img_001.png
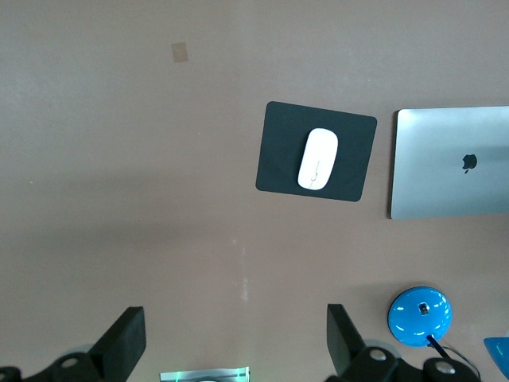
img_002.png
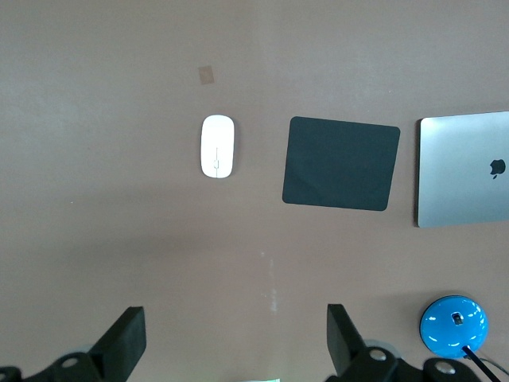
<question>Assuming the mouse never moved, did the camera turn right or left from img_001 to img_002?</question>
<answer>Right.</answer>
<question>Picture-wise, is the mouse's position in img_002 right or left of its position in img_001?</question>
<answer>Left.</answer>
